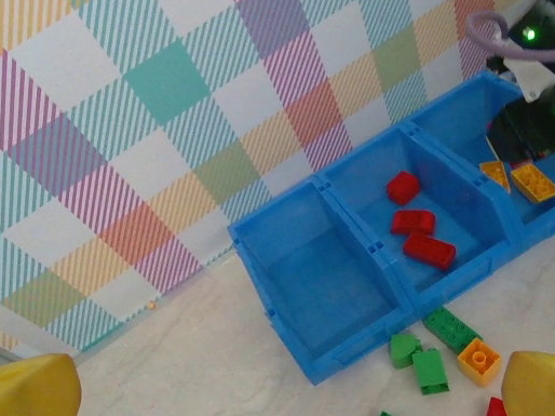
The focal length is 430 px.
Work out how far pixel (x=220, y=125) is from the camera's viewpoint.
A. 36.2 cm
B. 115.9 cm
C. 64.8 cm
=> C
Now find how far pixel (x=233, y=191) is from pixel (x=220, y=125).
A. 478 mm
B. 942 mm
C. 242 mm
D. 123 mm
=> D
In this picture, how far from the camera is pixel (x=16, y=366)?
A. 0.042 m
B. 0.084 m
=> B
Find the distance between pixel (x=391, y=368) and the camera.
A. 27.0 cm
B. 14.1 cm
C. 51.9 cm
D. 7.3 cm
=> C
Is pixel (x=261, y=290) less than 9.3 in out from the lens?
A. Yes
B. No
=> B
